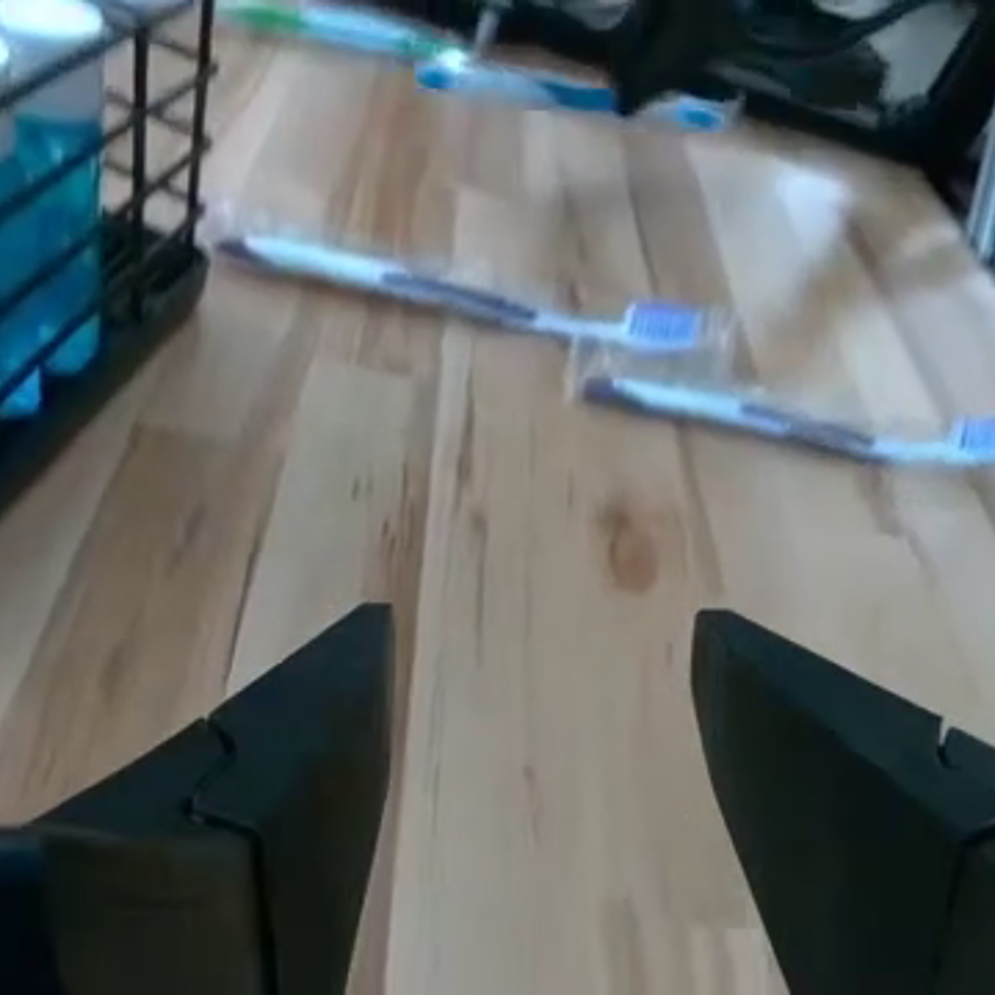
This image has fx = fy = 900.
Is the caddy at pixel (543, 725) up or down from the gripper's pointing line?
down
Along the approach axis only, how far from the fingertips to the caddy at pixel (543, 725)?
~3.8 in
